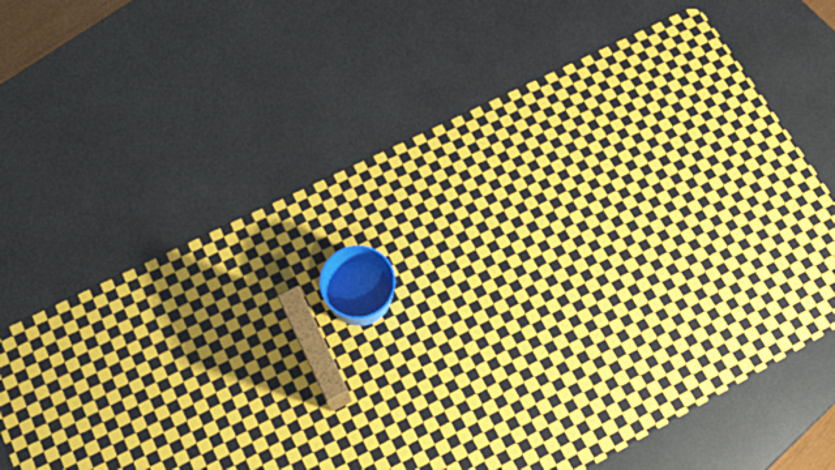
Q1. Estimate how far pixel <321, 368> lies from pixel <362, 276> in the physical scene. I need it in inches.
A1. around 4 inches

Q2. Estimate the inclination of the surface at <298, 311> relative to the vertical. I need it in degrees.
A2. around 90°

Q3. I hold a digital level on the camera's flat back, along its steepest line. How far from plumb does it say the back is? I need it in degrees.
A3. around 72°

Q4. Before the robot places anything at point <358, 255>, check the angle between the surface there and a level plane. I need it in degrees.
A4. around 85°

